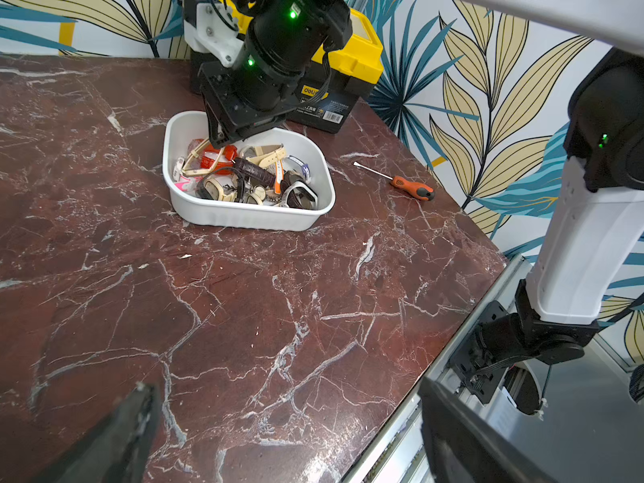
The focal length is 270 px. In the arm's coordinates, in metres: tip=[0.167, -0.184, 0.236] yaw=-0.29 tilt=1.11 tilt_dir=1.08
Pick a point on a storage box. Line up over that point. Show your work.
Storage box: pixel (237, 215)
Where the gripper would land: (202, 424)
Offset right in the picture ~ 0.004 m
Offset up in the picture ~ 0.225 m
Picture right, in the arm's axes = (cos(yaw), sin(yaw)) = (cos(-0.29), sin(-0.29)) = (0.958, -0.286)
Picture up, in the arm's axes = (-sin(yaw), cos(yaw)) = (0.286, 0.958)
Move = offset right * picture right + offset up * picture up = 0.004 * (0.958, -0.286) + 0.225 * (0.286, 0.958) = (0.068, 0.214) m
Target = tip + move = (0.167, -0.184) + (0.068, 0.214) = (0.235, 0.030) m
Distance to move = sqrt(0.068**2 + 0.214**2) = 0.225 m
Lined up to begin with (within 0.02 m)? 0.225 >= 0.02, so no
